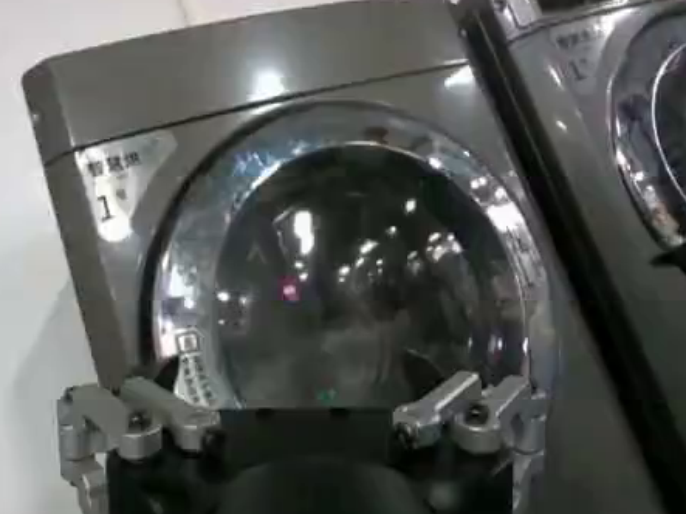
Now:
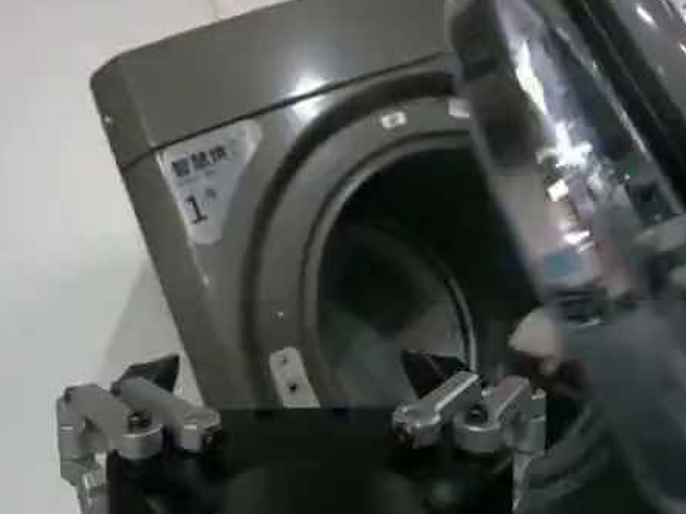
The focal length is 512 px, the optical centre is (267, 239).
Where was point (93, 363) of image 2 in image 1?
[28, 341]
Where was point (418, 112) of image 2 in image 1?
[324, 132]
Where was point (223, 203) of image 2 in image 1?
[132, 205]
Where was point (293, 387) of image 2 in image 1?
[180, 373]
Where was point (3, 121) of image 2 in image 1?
out of view
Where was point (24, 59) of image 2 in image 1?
out of view
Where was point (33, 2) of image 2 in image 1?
out of view
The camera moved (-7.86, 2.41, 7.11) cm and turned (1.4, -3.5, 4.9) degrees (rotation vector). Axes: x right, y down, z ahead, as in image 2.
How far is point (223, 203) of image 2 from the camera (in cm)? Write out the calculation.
In image 1: (132, 205)
Lens distortion: small
With the camera's turn undone = (132, 205) rotated by (-1.4, 3.5, -4.9) degrees = (163, 228)
Disparity in x = 163 - 223 = -60 px
Pixels from centre = 163 - 267 = -104 px
Depth = (focal length · move right - pixels from centre · move ahead) / disparity = (512 · (-7.86) - (-104) · 7.11) / (-60) = (-4024.32 - (-739.44)) / (-60) = -3284.88 / (-60) = 54.7 cm
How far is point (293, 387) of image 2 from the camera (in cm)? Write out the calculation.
In image 1: (180, 373)
Lens distortion: small
With the camera's turn undone = (180, 373) rotated by (-1.4, 3.5, -4.9) degrees = (224, 391)
Disparity in x = 224 - 293 = -69 px
Pixels from centre = 224 - 267 = -43 px
Depth = (focal length · move right - pixels from centre · move ahead) / disparity = (512 · (-7.86) - (-43) · 7.11) / (-69) = (-4024.32 - (-305.73)) / (-69) = -3718.59 / (-69) = 53.9 cm
